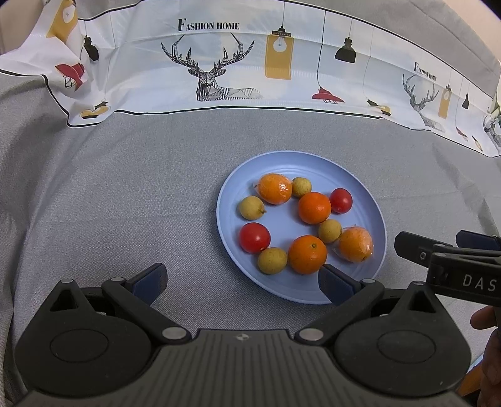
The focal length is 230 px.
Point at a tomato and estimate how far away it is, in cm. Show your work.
Pixel: (254, 238)
Edges: (240, 245), (267, 229)
Apparent size = sqrt((267 - 240)^2 + (245 - 229)^2) = 31 px
Physical size: about 3.1 cm
Depth = focal length * physical size / apparent size = 230 * 3.1 / 31 = 23.0 cm
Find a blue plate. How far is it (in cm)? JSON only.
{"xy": [326, 175], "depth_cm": 30.1}
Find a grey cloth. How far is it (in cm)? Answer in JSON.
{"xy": [121, 195], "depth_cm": 25.8}
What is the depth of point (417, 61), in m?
0.428
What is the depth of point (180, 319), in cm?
19.1
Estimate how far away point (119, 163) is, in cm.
28.4
